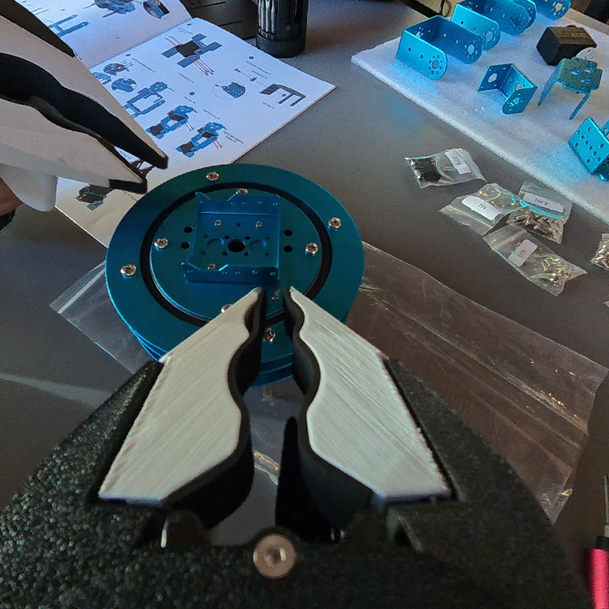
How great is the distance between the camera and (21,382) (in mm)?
200

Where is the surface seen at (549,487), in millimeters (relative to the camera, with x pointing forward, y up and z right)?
(194, -99, 129)

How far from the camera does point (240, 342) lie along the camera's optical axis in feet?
0.33

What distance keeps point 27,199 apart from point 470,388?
0.27 metres

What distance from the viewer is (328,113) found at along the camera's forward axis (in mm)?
365

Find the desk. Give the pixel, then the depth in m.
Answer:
[5,307], 0.226 m

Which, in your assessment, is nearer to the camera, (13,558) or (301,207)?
(13,558)

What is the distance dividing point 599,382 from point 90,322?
0.32 metres

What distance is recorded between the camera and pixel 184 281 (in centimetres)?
15.8

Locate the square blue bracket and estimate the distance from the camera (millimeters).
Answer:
(231, 245), 173 millimeters

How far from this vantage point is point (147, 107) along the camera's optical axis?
350 mm

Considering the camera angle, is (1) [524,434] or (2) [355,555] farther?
(1) [524,434]

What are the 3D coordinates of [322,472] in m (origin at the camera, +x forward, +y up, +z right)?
(0.067, -0.033, 0.003)

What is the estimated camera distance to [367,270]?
263 mm

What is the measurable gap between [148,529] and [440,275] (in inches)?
9.86

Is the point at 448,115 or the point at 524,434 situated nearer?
the point at 524,434

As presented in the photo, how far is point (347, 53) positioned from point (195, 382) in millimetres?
461

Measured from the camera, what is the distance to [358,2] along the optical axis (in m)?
0.50

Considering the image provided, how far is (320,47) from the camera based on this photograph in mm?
432

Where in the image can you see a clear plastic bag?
(466, 362)
